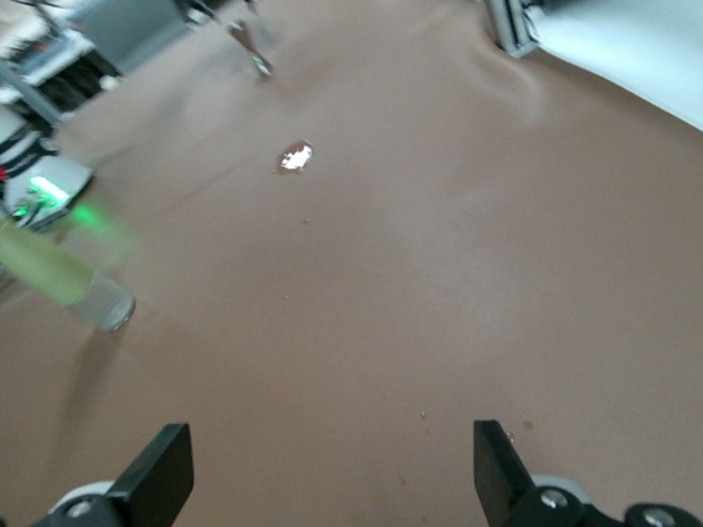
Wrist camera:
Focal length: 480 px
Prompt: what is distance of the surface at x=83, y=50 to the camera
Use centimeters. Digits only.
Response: 252.0

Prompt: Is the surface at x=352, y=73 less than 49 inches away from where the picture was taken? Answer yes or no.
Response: yes

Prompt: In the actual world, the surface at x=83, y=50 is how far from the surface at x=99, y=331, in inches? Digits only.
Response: 92.1

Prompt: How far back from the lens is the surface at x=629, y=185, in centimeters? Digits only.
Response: 49.5

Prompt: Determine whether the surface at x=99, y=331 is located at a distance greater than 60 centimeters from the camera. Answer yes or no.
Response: yes

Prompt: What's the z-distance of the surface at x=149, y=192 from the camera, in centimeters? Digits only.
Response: 103.1

